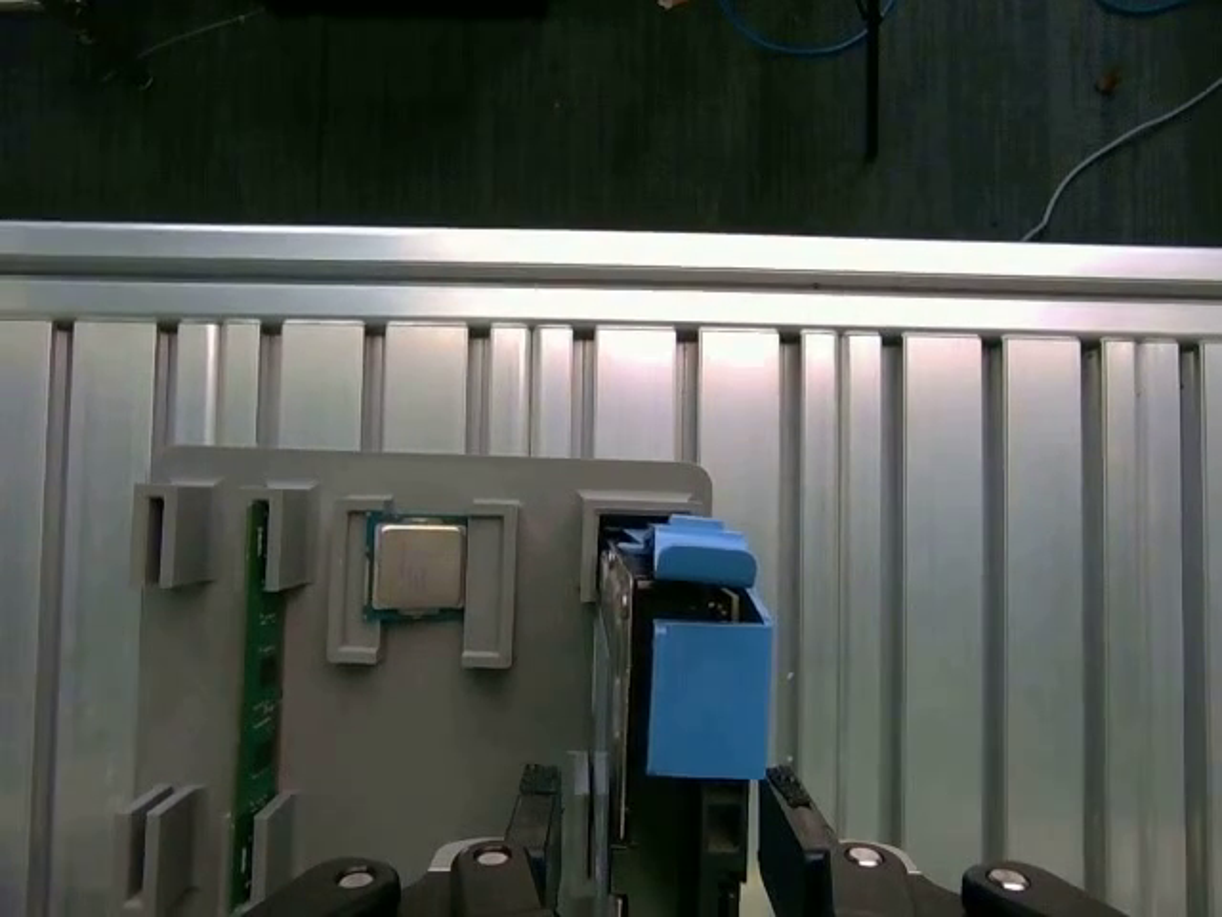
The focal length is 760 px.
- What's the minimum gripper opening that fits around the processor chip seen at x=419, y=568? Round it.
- Roughly 3 cm.
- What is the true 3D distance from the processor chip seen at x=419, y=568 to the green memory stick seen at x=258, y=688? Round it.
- approx 7 cm
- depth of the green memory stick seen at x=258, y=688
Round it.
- Around 25 cm.
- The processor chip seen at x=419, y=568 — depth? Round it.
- Maybe 26 cm.
